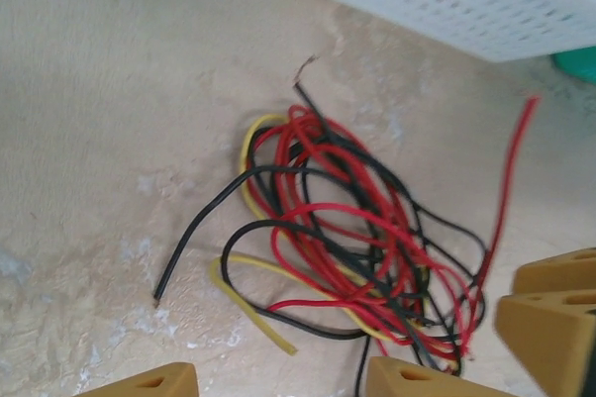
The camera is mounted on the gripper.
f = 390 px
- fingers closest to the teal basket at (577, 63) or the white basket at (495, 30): the white basket
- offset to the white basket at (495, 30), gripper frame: right: 13.3 cm, then up: 8.2 cm, then forward: 19.8 cm
